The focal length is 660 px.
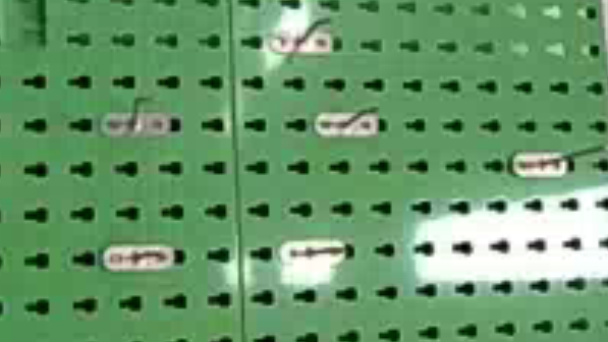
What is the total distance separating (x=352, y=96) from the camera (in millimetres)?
911

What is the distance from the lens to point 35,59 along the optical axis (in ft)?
2.59

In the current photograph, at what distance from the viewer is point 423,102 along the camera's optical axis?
94.0 cm

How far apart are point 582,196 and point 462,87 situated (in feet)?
0.75

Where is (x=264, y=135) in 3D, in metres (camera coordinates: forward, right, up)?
(0.863, -0.054, 0.045)

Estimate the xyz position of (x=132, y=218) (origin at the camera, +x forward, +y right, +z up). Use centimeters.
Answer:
(80.0, -21.3, -5.8)

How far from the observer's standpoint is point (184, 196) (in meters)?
0.82

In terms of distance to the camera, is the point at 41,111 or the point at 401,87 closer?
the point at 41,111

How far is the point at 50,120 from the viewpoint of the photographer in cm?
78.1

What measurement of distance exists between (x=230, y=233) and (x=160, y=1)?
1.030 feet

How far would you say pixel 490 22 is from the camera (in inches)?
39.02

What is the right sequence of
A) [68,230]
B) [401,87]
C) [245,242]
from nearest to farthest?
[68,230], [245,242], [401,87]

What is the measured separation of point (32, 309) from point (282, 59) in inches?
17.83

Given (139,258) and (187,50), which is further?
(187,50)

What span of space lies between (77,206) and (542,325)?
641 mm

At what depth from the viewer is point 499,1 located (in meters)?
1.00

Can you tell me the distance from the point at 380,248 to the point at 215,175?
9.60 inches

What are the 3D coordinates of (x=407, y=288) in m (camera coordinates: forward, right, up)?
(0.888, 0.133, -0.155)

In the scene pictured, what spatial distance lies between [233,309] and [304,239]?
5.05 inches

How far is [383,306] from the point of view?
2.864ft

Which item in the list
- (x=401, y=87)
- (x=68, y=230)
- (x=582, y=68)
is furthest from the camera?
(x=582, y=68)

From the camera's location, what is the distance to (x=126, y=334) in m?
0.77

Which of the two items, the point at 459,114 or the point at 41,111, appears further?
the point at 459,114
